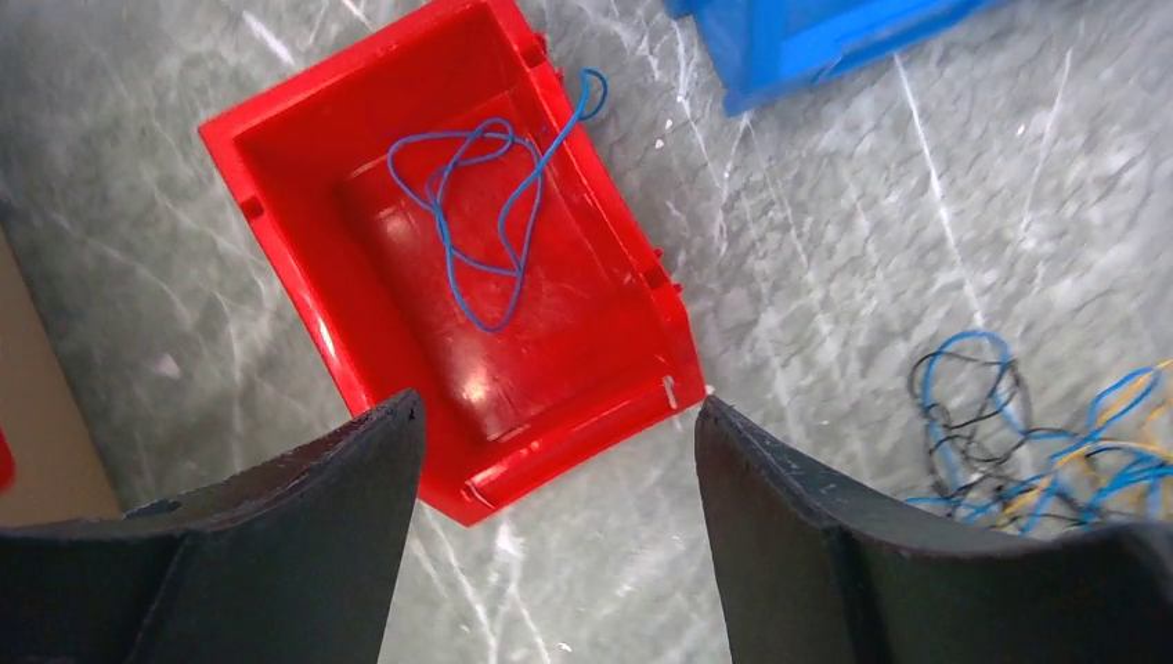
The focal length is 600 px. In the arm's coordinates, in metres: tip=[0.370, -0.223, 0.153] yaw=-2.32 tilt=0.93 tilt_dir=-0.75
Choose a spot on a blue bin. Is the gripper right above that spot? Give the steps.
Blue bin: pixel (783, 44)
Going straight down, the gripper lands at: (570, 385)
Gap right in the picture ≈ 0.083 m
Gap up in the picture ≈ 0.136 m
Picture right, in the arm's axes = (cos(yaw), sin(yaw)) = (cos(-2.32), sin(-2.32)) = (-0.681, -0.732)
Picture up, in the arm's axes = (-sin(yaw), cos(yaw)) = (0.732, -0.681)
Move = gap right × picture right + gap up × picture up = 0.083 × (-0.681, -0.732) + 0.136 × (0.732, -0.681) = (0.043, -0.153) m
Goal = tip + move = (0.370, -0.223) + (0.043, -0.153) = (0.413, -0.376) m
Length of the move = √(0.043² + (-0.153)²) = 0.159 m
Lined up (within 0.02 m)? 0.159 ≥ 0.02, so no
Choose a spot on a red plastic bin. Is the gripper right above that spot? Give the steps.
Red plastic bin: pixel (540, 390)
Going straight down, the gripper lands at: (570, 385)
Gap right in the picture ≈ -0.015 m
Gap up in the picture ≈ -0.003 m
Picture right, in the arm's axes = (cos(yaw), sin(yaw)) = (cos(-2.32), sin(-2.32)) = (-0.681, -0.732)
Picture up, in the arm's axes = (-sin(yaw), cos(yaw)) = (0.732, -0.681)
Move = gap right × picture right + gap up × picture up = -0.015 × (-0.681, -0.732) + (-0.003) × (0.732, -0.681) = (0.008, 0.013) m
Goal = tip + move = (0.370, -0.223) + (0.008, 0.013) = (0.378, -0.210) m
Length of the move = √(0.008² + 0.013²) = 0.015 m
Lined up (within 0.02 m)? 0.015 < 0.02, so yes
